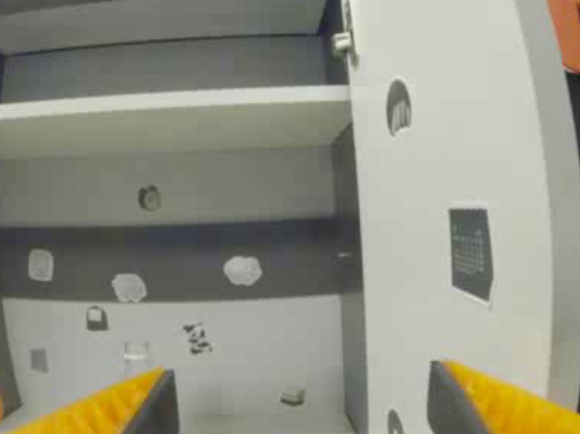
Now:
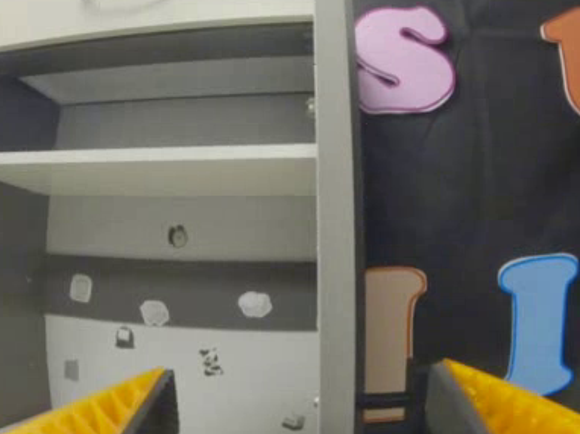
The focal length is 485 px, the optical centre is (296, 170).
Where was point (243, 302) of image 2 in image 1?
[230, 269]
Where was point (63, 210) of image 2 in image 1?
[13, 175]
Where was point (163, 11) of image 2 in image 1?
out of view
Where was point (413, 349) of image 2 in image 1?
hidden
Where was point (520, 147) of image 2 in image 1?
hidden
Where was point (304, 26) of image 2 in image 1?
out of view
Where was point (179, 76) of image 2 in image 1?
[153, 16]
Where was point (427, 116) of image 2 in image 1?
hidden
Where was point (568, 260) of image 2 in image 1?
hidden
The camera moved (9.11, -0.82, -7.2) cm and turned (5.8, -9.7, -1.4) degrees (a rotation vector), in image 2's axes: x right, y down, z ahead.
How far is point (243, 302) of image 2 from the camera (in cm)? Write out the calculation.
In image 1: (230, 269)
Lens distortion: too large to triangulate
Depth ≈ 70.4 cm
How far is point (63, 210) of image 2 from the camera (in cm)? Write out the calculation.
In image 1: (13, 175)
Lens distortion: too large to triangulate
Depth ≈ 75.8 cm
